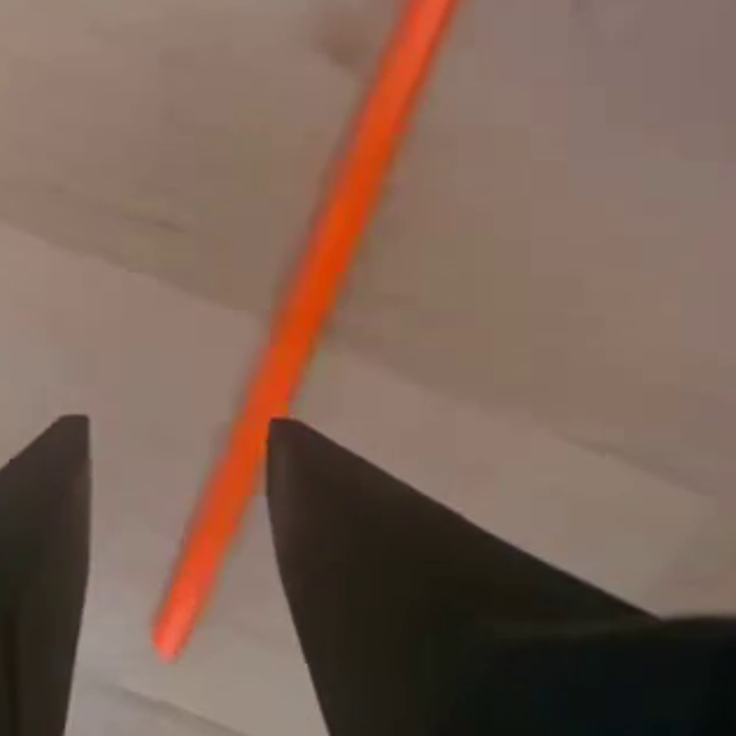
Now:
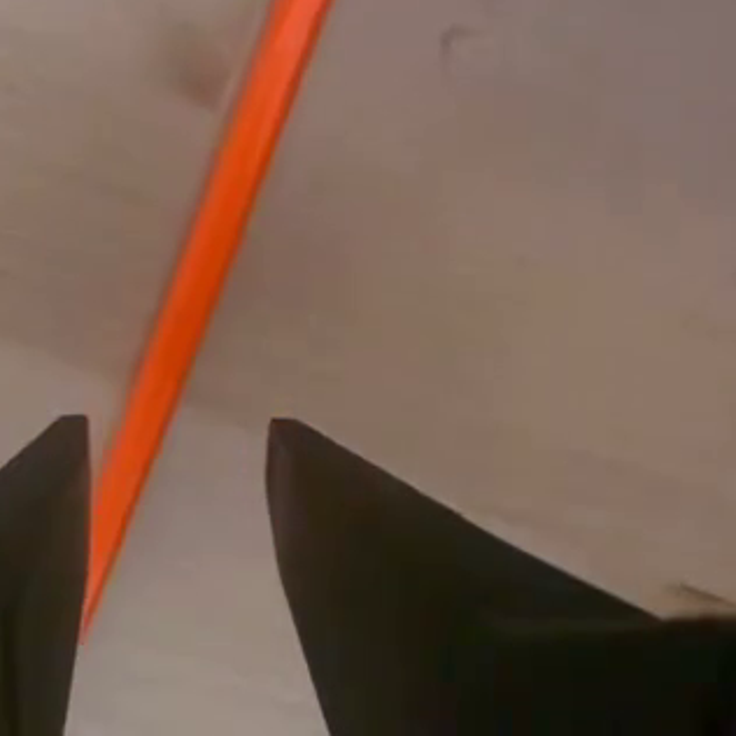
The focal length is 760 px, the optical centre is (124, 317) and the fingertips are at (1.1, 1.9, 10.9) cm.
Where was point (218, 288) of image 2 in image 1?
[359, 238]
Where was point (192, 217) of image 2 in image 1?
[334, 174]
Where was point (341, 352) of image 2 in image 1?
[475, 300]
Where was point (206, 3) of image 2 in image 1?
out of view
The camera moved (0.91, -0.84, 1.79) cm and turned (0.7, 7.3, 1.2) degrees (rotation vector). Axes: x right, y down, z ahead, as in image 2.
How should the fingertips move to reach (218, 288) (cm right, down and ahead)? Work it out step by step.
In image 1: (359, 238)
Lens distortion: small
With the camera's turn undone = (359, 238) rotated by (-0.7, -7.3, -1.2) degrees = (255, 246)
Shift in y = 246 - 288 = -42 px
Pixels from centre = 246 - 317 = -71 px
Depth = (focal length * move down - pixels from centre * move ahead) / shift = (760 * (-0.84) - (-71) * 1.79) / (-42) = (-638.4 - (-127.09)) / (-42) = -511.31 / (-42) = 12.2 cm
Right of the camera = (x - centre x) * depth / focal length = (218 - 124) * 12.2 / 760 = 1.5 cm
Down from the camera = (y - centre y) * depth / focal length = (288 - 317) * 12.2 / 760 = -0.5 cm
Offset = (right, down, depth) - fingertips = (1.5, -0.5, 12.2) - (1.1, 1.9, 10.9) = (0.4, -2.4, 1.3) cm
Is that point where the fingertips would close? no
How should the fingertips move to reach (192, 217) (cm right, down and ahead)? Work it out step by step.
In image 1: (334, 174)
Lens distortion: small
With the camera's turn undone = (334, 174) rotated by (-0.7, -7.3, -1.2) degrees = (230, 184)
Shift in x = 230 - 192 = 38 px
Pixels from centre = 230 - 124 = 106 px
Depth = (focal length * move right - pixels from centre * move ahead) / shift = (760 * 0.91 - 106 * 1.79) / 38 = (691.6 - 189.74) / 38 = 501.86 / 38 = 13.2 cm
Right of the camera = (x - centre x) * depth / focal length = (192 - 124) * 13.2 / 760 = 1.2 cm
Down from the camera = (y - centre y) * depth / focal length = (217 - 317) * 13.2 / 760 = -1.7 cm
Offset = (right, down, depth) - fingertips = (1.2, -1.7, 13.2) - (1.1, 1.9, 10.9) = (0.1, -3.6, 2.3) cm
Is that point where the fingertips would close? no
